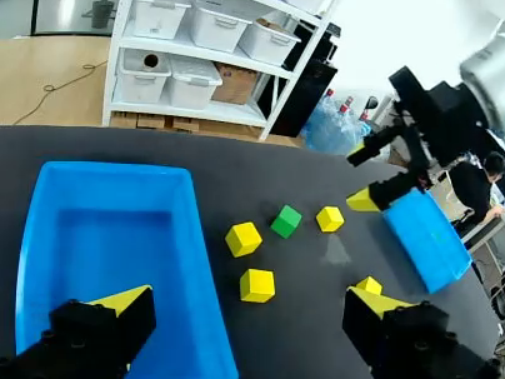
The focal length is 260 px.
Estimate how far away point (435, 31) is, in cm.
195.9
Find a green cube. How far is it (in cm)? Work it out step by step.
Position in the image: (286, 219)
Opposite edges: (278, 234), (294, 209)
Size in pixels = √((294 − 278)² + (234 − 209)²) = 30 px
Actual size ≈ 4.4 cm
Distance from the camera = focal length × actual size / size in pixels = 260 × 4.4 / 30 = 38.1 cm
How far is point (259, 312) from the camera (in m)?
0.29
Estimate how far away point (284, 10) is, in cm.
116.0
